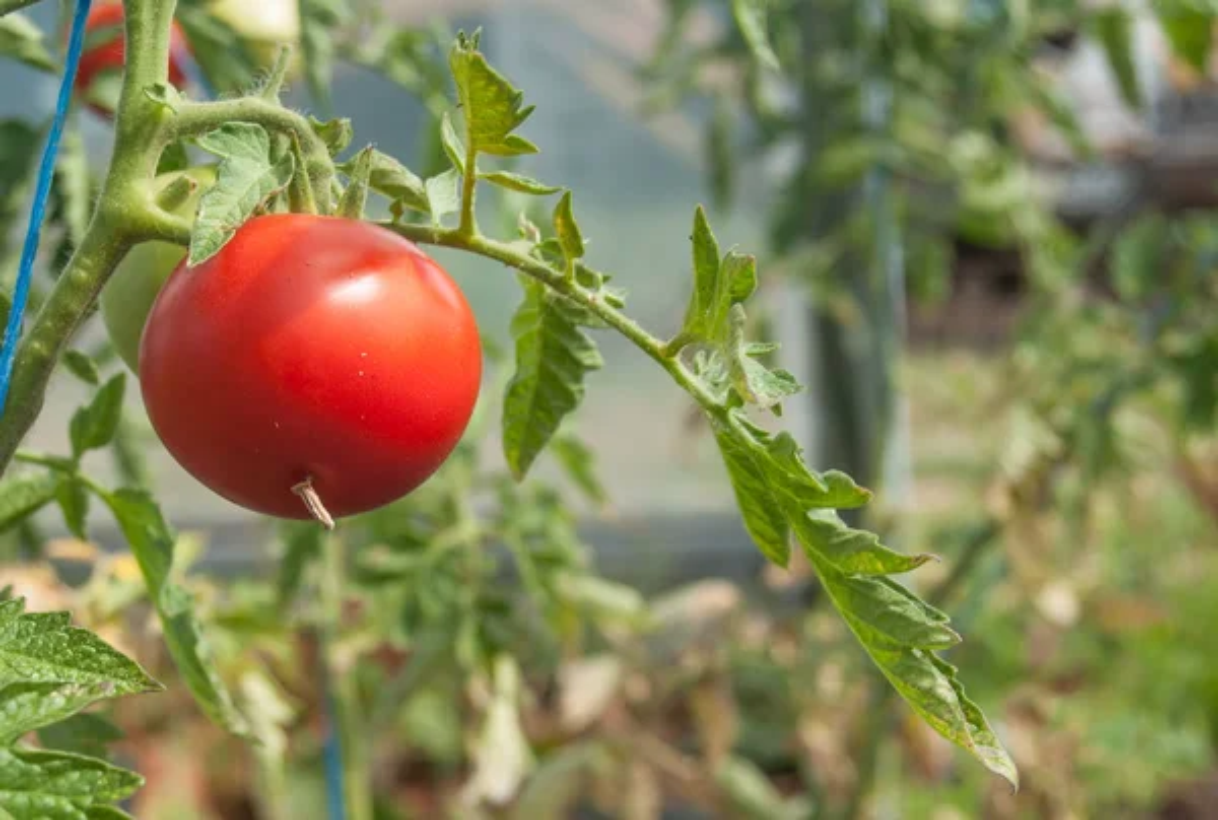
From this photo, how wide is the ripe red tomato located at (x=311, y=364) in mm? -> 68 mm.
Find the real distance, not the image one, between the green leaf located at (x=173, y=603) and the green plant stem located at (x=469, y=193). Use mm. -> 126 mm.
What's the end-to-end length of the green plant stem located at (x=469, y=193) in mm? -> 20 mm.
